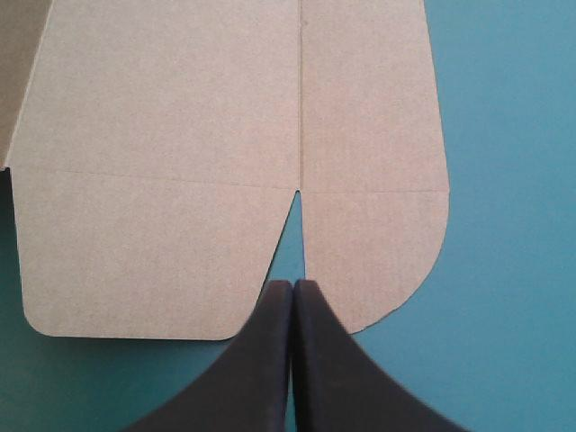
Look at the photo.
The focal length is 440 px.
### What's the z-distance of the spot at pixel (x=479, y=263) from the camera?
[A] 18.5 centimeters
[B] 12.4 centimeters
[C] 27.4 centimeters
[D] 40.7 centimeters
[C]

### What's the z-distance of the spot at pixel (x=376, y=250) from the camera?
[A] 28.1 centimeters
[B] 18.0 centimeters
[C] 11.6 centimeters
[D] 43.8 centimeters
[A]

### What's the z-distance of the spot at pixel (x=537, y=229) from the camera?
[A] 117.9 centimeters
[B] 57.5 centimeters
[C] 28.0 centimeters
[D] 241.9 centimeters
[C]

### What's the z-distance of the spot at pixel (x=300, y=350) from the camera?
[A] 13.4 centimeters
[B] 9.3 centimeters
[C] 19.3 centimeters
[B]

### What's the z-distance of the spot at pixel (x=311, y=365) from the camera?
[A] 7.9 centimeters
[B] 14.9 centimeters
[A]

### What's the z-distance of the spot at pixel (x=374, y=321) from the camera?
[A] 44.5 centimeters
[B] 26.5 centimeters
[B]

